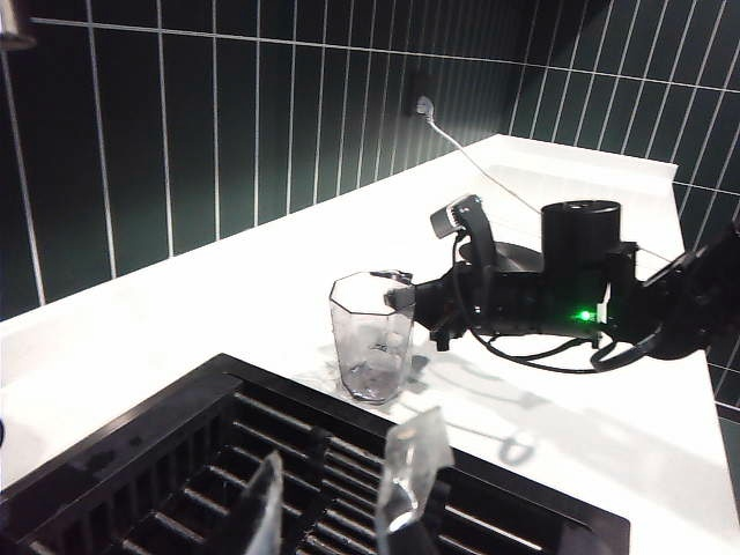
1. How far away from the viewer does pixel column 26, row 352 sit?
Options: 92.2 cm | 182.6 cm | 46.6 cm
46.6 cm
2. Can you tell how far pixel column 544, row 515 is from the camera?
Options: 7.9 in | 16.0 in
16.0 in
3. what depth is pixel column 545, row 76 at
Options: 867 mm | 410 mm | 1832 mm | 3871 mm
1832 mm
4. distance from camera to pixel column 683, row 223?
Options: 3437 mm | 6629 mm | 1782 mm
1782 mm
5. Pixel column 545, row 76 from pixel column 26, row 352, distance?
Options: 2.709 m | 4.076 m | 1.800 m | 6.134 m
1.800 m
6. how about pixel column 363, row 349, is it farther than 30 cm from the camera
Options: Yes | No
Yes
